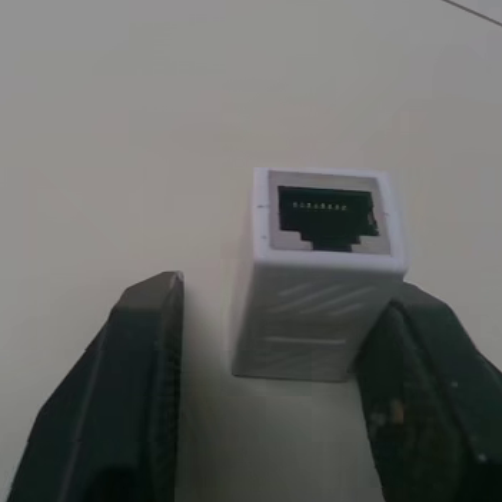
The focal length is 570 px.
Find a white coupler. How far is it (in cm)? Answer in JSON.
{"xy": [325, 269], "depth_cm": 7.2}
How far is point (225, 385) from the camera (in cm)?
9.3
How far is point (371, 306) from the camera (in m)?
0.082
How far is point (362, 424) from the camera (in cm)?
9.0
